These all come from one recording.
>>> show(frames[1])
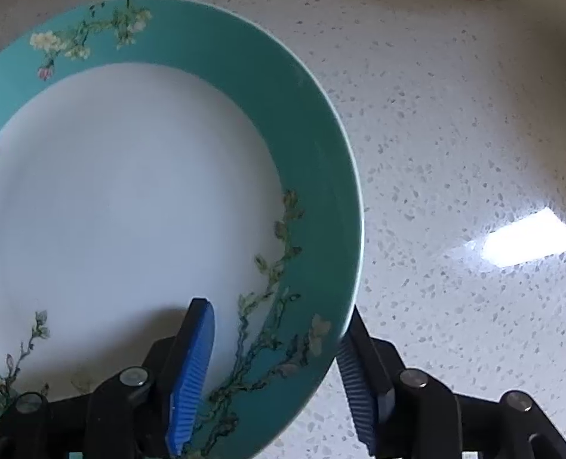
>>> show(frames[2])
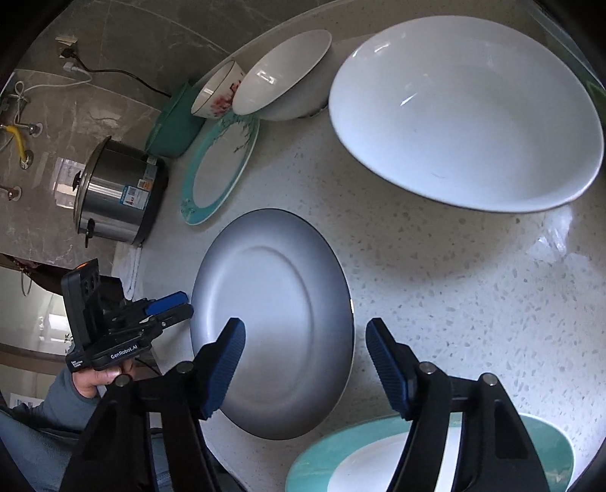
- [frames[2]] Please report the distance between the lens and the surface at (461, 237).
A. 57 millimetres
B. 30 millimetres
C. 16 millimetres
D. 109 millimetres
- D
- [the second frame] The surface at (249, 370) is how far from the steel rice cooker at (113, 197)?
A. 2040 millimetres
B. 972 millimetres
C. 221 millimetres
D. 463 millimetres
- D
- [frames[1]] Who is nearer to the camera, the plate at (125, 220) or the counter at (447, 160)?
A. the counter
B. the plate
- B
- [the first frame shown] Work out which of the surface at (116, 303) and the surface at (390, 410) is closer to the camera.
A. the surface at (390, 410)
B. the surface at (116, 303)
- A
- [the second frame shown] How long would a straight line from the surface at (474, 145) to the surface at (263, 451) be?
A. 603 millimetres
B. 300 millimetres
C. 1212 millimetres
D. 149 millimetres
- B
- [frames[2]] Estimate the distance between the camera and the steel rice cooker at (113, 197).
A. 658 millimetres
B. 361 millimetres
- B
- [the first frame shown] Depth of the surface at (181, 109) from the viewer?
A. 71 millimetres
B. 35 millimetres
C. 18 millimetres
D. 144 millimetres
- D
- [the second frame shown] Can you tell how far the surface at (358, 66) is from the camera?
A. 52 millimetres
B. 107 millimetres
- B
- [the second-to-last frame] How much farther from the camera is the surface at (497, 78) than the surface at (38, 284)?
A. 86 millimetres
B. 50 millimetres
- B
